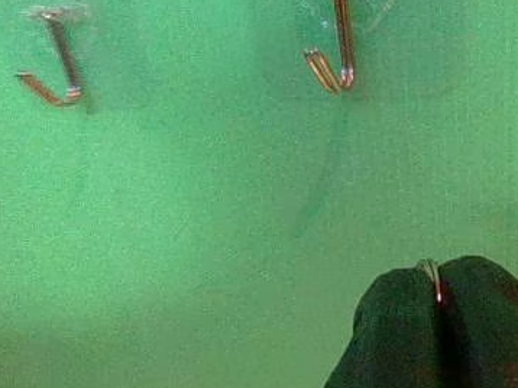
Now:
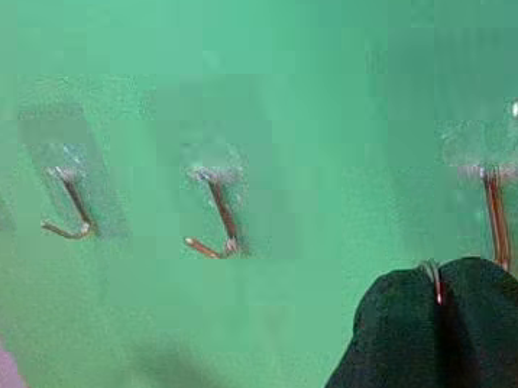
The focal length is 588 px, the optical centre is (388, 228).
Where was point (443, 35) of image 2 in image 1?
out of view
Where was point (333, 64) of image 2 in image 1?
out of view
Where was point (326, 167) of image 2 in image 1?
out of view
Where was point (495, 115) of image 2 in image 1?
out of view
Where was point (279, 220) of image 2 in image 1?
[129, 63]
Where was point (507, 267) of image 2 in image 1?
[353, 81]
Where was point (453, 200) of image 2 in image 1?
[303, 15]
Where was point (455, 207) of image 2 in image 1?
[305, 23]
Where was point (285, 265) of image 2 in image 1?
[134, 115]
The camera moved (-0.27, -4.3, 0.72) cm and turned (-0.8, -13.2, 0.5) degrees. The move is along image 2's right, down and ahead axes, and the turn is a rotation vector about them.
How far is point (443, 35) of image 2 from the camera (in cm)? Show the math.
Match in image 1: out of view, so can't triangulate
Estimated depth ≈ 10.7 cm
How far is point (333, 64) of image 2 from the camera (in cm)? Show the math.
Match in image 1: out of view, so can't triangulate
Estimated depth ≈ 12.4 cm
